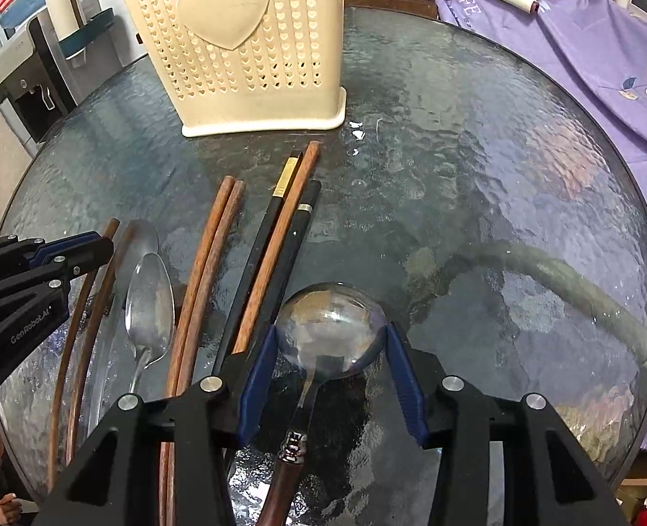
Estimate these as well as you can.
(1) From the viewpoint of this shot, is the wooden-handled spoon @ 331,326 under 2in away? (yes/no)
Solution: No.
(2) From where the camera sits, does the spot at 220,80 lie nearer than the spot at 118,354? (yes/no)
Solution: No.
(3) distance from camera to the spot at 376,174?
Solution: 6.8in.
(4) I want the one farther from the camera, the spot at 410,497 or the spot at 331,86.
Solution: The spot at 331,86.
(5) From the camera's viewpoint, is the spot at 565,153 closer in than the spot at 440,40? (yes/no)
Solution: Yes.
